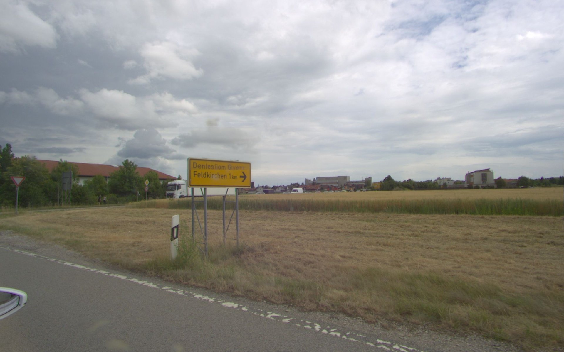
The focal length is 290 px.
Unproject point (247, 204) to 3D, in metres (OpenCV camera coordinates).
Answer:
(-2.86, 1.88, 23.93)

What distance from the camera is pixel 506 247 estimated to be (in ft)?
25.6

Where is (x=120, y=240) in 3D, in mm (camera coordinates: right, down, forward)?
(-5428, 1890, 9658)

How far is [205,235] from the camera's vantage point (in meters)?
11.3

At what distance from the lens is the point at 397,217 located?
16041 mm

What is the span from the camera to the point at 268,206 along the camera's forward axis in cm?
2306

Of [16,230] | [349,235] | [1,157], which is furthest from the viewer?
[1,157]

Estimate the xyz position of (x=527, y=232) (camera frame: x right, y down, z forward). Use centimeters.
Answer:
(843, 170, 991)

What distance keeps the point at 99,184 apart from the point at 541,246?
192 feet

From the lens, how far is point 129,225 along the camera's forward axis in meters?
13.9

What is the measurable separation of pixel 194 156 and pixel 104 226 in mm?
9487

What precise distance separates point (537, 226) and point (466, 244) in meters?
5.18

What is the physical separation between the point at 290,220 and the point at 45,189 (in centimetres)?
4545

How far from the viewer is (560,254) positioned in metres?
6.96

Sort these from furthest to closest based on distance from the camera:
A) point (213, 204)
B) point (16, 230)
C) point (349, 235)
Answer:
point (213, 204) → point (16, 230) → point (349, 235)

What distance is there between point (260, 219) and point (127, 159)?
48830 millimetres

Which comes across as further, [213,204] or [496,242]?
[213,204]

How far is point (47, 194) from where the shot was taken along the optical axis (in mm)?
42832

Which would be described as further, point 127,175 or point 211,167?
point 127,175

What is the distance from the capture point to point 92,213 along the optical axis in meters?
21.5

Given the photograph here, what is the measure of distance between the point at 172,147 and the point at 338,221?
9515 mm

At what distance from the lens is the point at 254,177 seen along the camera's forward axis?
318 inches

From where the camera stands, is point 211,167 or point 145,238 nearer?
point 211,167
